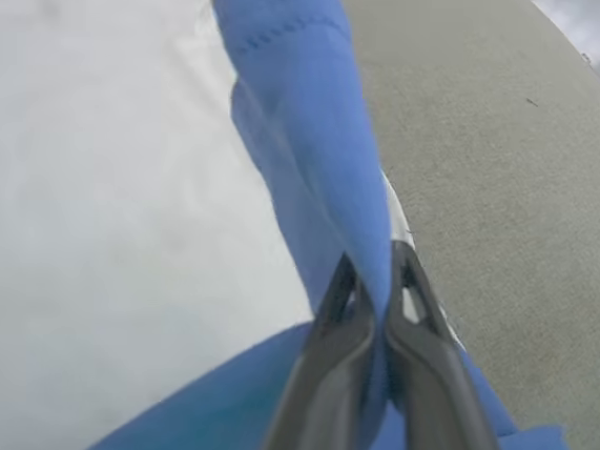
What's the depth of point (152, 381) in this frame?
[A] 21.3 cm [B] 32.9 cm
[A] 21.3 cm
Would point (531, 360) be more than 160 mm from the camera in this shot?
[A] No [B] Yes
[B] Yes
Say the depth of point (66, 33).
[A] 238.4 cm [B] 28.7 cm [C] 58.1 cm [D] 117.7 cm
[B] 28.7 cm
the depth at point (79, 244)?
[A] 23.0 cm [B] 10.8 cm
[A] 23.0 cm
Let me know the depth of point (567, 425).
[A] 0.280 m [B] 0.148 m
[A] 0.280 m
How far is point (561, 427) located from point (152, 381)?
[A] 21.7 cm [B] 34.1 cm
[A] 21.7 cm
